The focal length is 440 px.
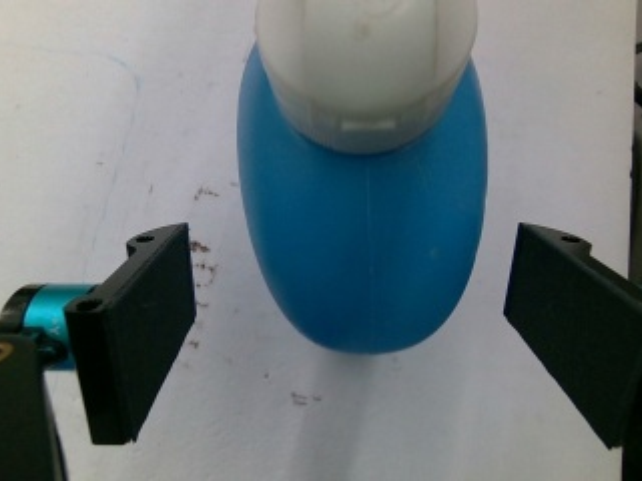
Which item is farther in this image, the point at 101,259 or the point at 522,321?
the point at 101,259

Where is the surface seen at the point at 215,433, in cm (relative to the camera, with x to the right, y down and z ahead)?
(-5.6, 10.2, 22.9)

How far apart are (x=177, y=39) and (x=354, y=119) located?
0.897 feet

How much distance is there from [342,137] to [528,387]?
0.211 metres

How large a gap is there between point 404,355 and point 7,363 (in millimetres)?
199

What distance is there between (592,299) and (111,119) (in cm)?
28.5

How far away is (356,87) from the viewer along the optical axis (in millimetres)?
60

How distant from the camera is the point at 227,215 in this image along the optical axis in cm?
25.7

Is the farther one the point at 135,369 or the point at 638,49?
the point at 638,49

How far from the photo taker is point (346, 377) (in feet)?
0.761

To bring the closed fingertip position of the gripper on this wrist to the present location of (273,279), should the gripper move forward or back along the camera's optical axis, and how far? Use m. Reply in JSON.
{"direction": "back", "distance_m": 0.021}

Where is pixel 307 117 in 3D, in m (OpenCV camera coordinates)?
(-0.002, -0.019, 0.068)

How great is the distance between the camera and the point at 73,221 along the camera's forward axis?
0.262 m

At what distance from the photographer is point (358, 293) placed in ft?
0.288

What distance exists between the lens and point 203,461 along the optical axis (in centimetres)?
22.6

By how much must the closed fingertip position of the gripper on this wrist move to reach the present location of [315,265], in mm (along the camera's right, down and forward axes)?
(-9, -2, -27)

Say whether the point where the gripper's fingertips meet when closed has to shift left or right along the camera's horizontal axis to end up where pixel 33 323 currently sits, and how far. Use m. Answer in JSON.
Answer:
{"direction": "left", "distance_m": 0.058}

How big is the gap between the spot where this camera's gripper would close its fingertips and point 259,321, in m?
0.140

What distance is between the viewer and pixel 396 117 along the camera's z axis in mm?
63

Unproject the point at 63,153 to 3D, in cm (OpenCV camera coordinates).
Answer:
(-16.5, -5.6, 27.4)

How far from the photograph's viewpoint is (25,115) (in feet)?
0.924

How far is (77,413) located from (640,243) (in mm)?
353

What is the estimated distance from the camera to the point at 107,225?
26.0cm

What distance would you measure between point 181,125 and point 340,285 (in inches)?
8.78

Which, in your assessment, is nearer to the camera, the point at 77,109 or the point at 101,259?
the point at 101,259

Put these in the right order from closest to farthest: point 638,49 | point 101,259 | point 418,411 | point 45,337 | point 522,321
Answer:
point 45,337 < point 522,321 < point 418,411 < point 101,259 < point 638,49

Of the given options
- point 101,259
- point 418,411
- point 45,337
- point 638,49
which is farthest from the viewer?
point 638,49
